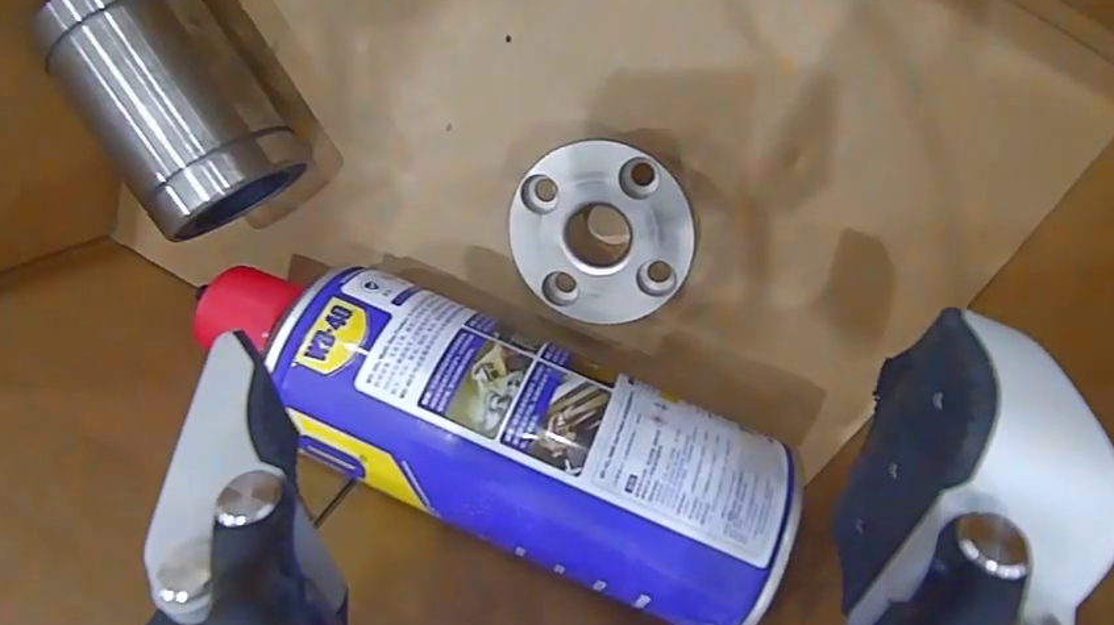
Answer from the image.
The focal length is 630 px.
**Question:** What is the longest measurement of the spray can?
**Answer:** 19.4 centimetres.

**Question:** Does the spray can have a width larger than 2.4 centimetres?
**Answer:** Yes.

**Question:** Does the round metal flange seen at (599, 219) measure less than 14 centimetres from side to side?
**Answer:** Yes.

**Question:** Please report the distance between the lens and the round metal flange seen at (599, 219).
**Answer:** 19.8 centimetres.

